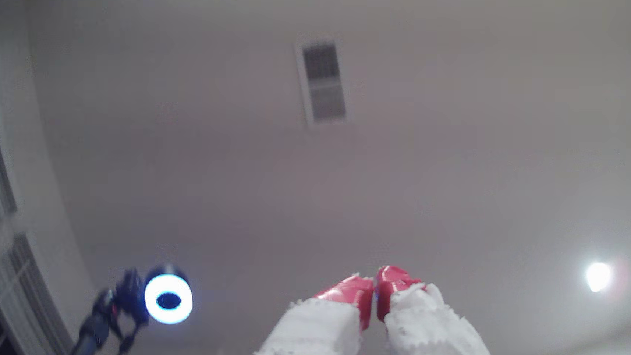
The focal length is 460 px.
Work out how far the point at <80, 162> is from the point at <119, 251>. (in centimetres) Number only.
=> 30.5
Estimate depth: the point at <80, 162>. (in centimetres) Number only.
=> 119.4
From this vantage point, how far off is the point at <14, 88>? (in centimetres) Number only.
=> 105.3
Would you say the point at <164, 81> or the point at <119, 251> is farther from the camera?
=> point at <119, 251>
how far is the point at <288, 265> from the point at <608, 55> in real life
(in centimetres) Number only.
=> 110.4
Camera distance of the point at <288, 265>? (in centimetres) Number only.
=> 124.6
